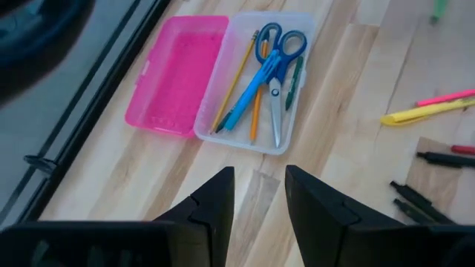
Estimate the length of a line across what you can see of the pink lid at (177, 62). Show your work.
Physical span: about 21.1 cm
Edge pixels: (157, 131), (192, 16)
Span in the image = sqrt((192 - 157)^2 + (131 - 16)^2) = 120 px
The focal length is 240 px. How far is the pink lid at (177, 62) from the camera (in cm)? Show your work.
Depth = focal length * physical span / span in the image = 240 * 21.1 / 120 = 42.2 cm
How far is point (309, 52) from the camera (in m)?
0.327
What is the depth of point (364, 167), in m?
0.290
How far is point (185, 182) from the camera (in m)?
0.353
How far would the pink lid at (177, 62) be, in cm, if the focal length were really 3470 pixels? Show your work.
Depth = focal length * physical span / span in the image = 3470 * 21.1 / 120 = 610.1 cm
